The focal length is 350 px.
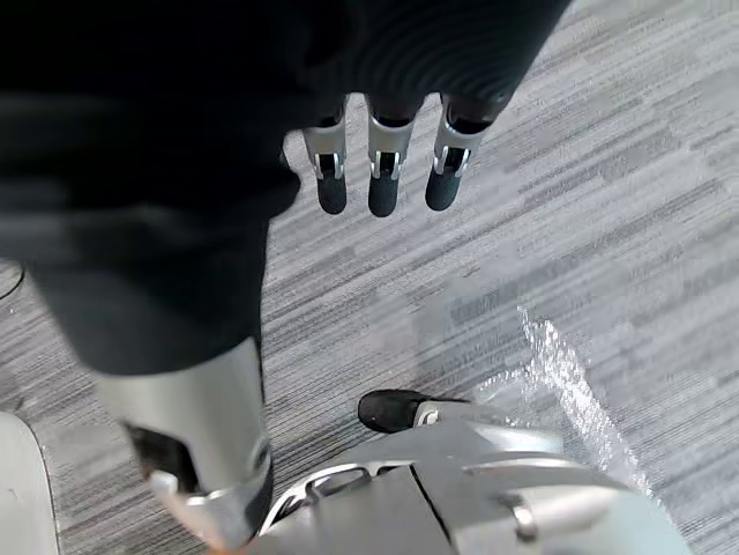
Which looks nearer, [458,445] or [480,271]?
[458,445]

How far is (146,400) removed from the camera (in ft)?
0.199

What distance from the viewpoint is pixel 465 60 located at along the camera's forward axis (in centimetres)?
6.6

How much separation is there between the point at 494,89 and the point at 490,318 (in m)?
0.467

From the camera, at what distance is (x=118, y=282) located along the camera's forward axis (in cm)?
4.7

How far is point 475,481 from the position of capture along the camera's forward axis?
0.172m

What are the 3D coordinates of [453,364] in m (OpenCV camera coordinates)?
(0.136, 0.107, 0.504)

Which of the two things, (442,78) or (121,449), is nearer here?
(442,78)

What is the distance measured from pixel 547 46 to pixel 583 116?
0.491ft

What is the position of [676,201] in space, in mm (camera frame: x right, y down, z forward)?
(467, -131, 509)

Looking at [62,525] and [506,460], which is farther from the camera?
[62,525]

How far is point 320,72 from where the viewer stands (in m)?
0.056

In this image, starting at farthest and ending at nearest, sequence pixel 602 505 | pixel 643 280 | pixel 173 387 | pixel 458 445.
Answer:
1. pixel 643 280
2. pixel 458 445
3. pixel 602 505
4. pixel 173 387

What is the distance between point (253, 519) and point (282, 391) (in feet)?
1.543

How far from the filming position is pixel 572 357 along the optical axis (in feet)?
1.586

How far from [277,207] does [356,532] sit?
0.491ft

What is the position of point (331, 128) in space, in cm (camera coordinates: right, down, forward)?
(-1.1, -6.5, 14.1)

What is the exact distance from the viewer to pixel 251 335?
65 mm

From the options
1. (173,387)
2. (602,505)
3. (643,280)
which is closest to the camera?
(173,387)

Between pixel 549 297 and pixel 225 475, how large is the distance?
530 millimetres

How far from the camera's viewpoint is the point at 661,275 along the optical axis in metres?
0.494

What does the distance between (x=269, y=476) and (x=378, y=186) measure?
0.501ft

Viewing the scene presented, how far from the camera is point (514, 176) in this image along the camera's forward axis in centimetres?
55.2
